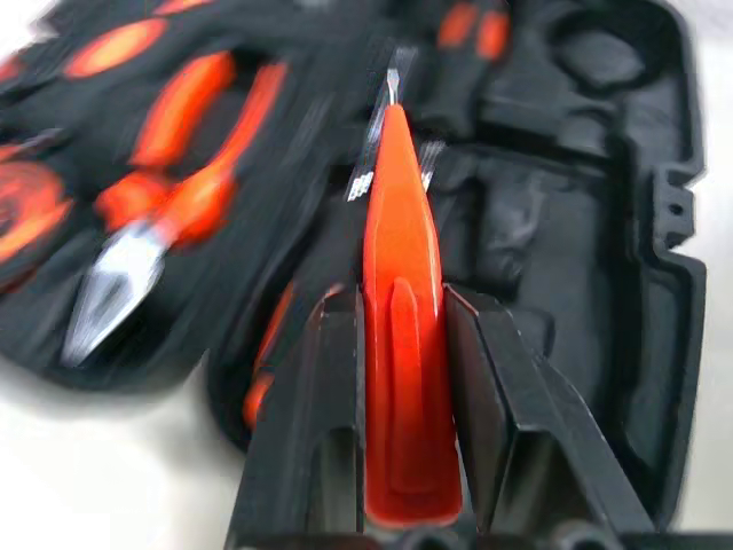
Q: How much distance separates the camera from the point at x=674, y=78?
A: The point at x=674, y=78 sits about 185 mm away.
Q: What's the range from the camera to the point at x=633, y=185?
A: The camera is 167 mm from the point at x=633, y=185.
Q: Figure out whether the point at x=617, y=339 or the point at x=359, y=142 is nearer the camera.
A: Looks like the point at x=617, y=339.
Q: What's the camera's distance to the point at x=171, y=307?
A: Roughly 146 mm from the viewpoint.
